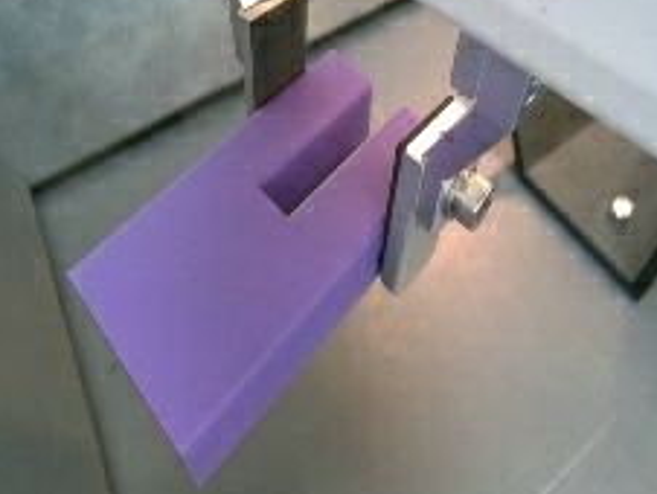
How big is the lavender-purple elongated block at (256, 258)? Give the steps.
Actual size ≈ 10.4 cm
Endpoints: (135, 380), (404, 111)
Size in the image = √((404 - 135)² + (380 - 111)²) = 380 px
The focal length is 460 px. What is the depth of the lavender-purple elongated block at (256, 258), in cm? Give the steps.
Distance from the camera = focal length · actual size / size in the image = 460 · 10.4 / 380 = 12.6 cm
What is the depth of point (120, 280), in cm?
12.0
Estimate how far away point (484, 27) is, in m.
0.067
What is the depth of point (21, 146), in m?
0.261
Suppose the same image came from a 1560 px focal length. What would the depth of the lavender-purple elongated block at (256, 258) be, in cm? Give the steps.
Distance from the camera = focal length · actual size / size in the image = 1560 · 10.4 / 380 = 42.7 cm
